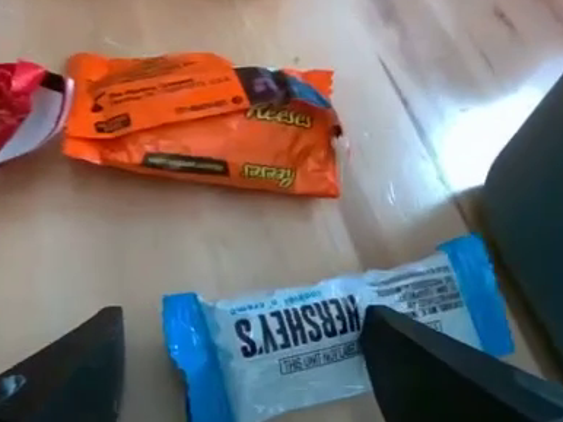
- the blue bar at 333,343 left or right of hand: right
